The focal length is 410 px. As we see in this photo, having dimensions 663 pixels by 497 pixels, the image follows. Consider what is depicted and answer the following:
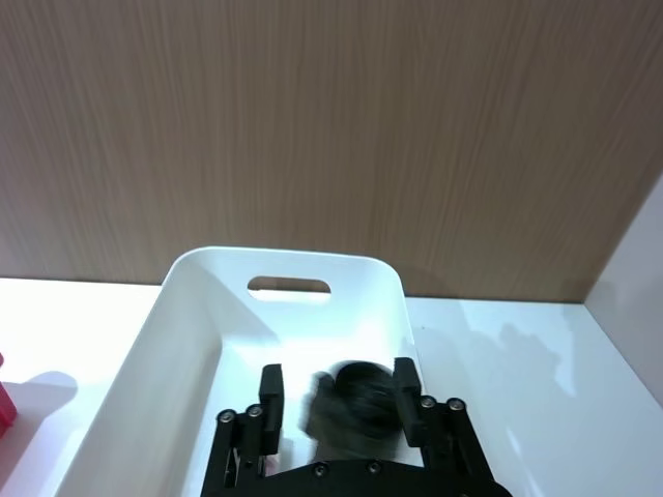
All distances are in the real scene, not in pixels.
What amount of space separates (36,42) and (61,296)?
27.3 cm

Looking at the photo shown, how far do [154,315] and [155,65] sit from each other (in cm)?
21.3

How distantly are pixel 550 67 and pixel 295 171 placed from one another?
244 millimetres

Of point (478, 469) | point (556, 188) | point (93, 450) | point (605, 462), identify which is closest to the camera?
point (478, 469)

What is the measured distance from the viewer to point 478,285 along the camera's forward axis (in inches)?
19.57

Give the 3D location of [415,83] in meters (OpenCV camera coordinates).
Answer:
(0.075, -0.145, 0.356)

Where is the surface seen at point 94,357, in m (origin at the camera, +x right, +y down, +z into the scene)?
(-0.235, 0.109, 0.404)

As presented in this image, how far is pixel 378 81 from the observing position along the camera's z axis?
0.355 m

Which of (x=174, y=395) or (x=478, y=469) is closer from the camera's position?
(x=478, y=469)

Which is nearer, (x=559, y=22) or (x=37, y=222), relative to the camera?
(x=559, y=22)

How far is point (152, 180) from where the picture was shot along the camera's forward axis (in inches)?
16.22

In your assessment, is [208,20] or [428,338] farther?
[428,338]

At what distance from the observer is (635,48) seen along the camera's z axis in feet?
1.109

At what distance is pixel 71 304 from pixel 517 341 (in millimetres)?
508

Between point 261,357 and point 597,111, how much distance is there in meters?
0.395

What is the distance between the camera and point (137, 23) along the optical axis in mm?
329

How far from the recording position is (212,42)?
33.8 centimetres

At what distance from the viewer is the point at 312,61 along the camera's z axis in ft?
1.135

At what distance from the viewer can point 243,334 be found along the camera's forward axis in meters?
0.420

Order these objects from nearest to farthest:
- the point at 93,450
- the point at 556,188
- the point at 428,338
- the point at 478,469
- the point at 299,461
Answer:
the point at 478,469 < the point at 93,450 < the point at 299,461 < the point at 556,188 < the point at 428,338

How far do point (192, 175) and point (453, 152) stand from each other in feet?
0.849

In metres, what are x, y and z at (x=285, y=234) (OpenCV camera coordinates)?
(-0.049, -0.016, 0.451)

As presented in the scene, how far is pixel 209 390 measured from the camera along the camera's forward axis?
14.99 inches
